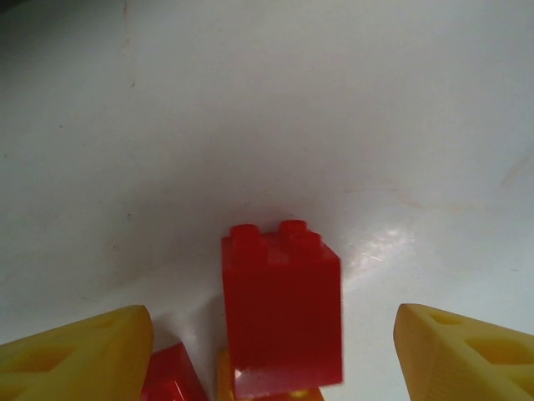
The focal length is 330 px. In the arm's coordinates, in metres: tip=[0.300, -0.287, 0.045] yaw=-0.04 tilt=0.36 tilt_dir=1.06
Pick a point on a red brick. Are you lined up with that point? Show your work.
Red brick: at (282, 309)
Where the gripper would land: (272, 322)
Offset right in the image ≈ 0.002 m
Offset up in the image ≈ 0.007 m
Image right, in the arm's axes = (cos(yaw), sin(yaw)) = (cos(-0.04), sin(-0.04)) = (0.999, -0.040)
Image up, in the arm's axes = (-sin(yaw), cos(yaw)) = (0.040, 0.999)
Move = offset right × image right + offset up × image up = 0.002 × (0.999, -0.040) + 0.007 × (0.040, 0.999) = (0.002, 0.007) m
Goal = tip + move = (0.300, -0.287) + (0.002, 0.007) = (0.302, -0.280) m
Distance to move = √(0.002² + 0.007²) = 0.007 m
Lined up (within 0.02 m)? 0.007 < 0.02, so yes
